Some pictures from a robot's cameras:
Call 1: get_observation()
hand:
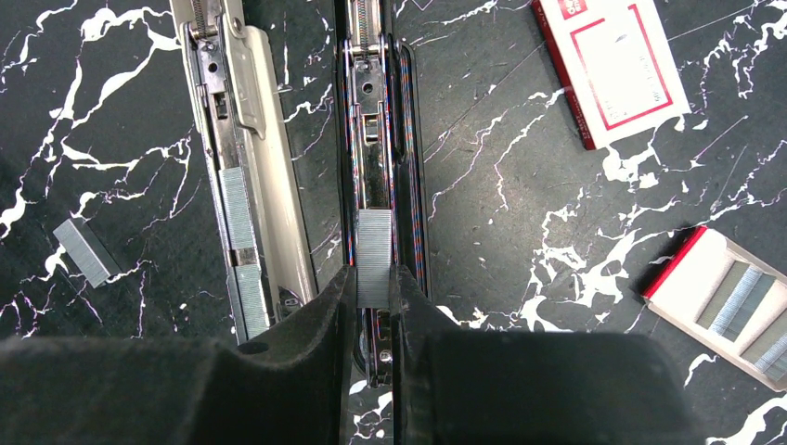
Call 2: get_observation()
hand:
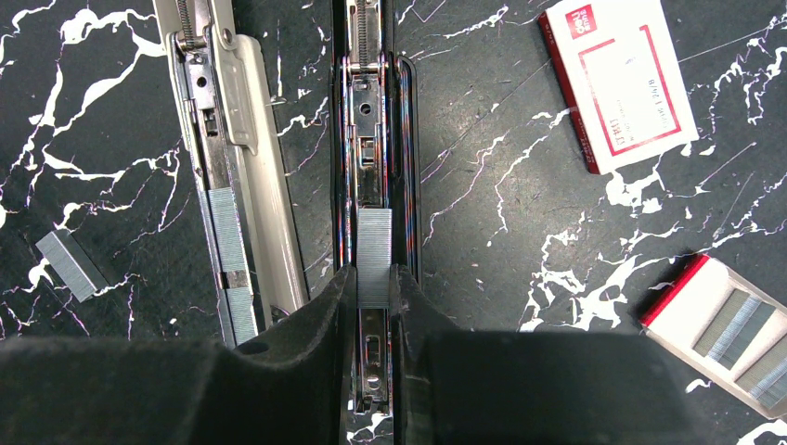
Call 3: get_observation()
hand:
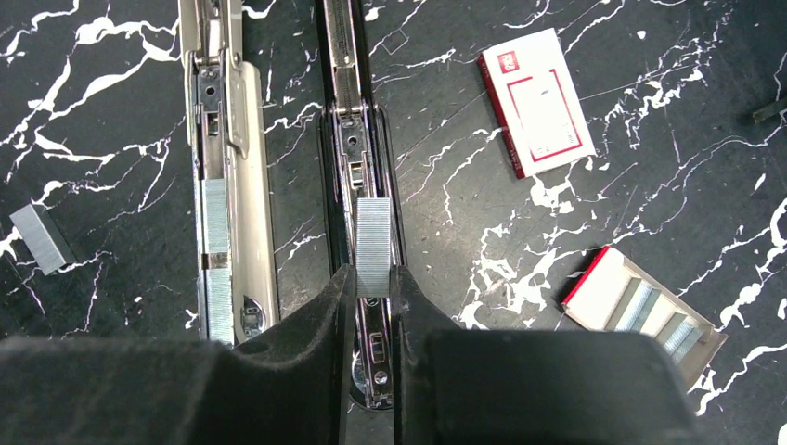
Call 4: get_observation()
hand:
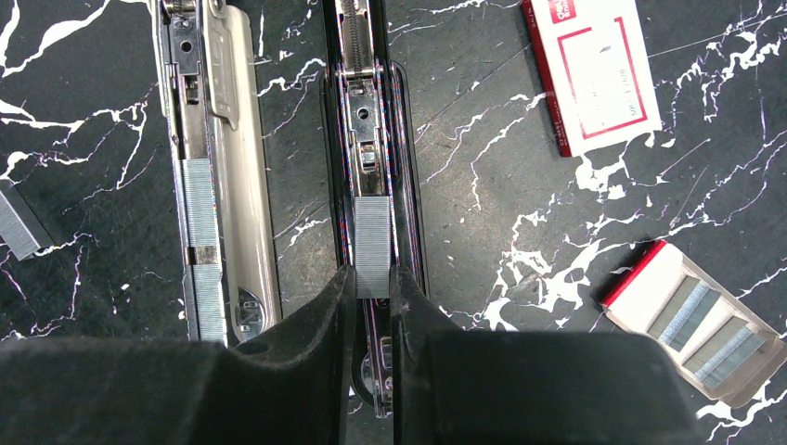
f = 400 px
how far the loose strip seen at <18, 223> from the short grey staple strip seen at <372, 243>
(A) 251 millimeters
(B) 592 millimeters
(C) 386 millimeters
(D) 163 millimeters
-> D
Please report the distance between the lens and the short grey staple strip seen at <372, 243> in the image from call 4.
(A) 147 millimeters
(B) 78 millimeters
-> A
